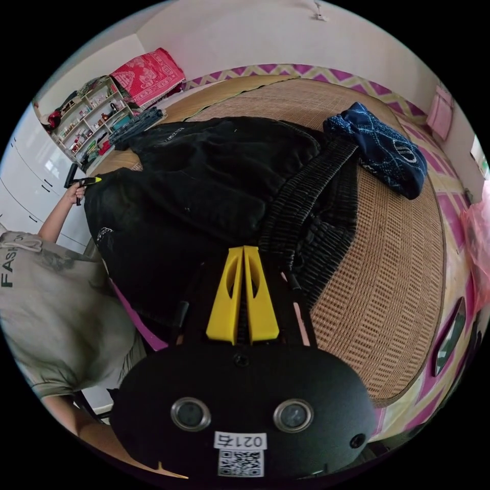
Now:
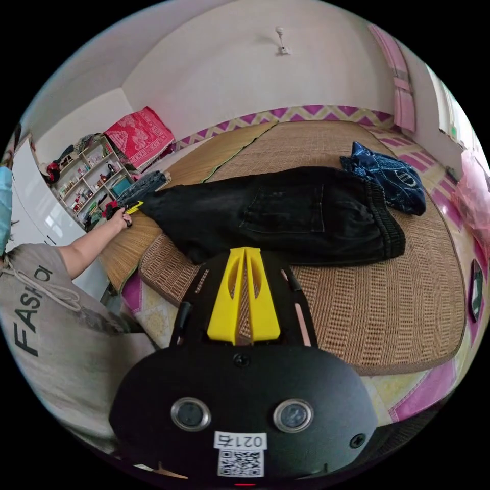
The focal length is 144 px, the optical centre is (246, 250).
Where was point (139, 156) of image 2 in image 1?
[144, 95]
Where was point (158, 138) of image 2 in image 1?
[167, 77]
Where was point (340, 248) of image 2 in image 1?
[262, 193]
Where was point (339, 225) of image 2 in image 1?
[275, 167]
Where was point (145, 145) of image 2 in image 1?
[152, 83]
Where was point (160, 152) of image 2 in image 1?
[167, 91]
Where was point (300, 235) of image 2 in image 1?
[228, 172]
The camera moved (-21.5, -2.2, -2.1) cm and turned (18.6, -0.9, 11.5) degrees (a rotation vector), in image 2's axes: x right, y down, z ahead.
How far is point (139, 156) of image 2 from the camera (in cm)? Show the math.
Match in image 1: (144, 95)
Lens distortion: too large to triangulate
Depth by eye ≈ 237.2 cm
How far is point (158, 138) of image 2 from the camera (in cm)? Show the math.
Match in image 1: (167, 77)
Lens distortion: too large to triangulate
Depth by eye ≈ 250.1 cm
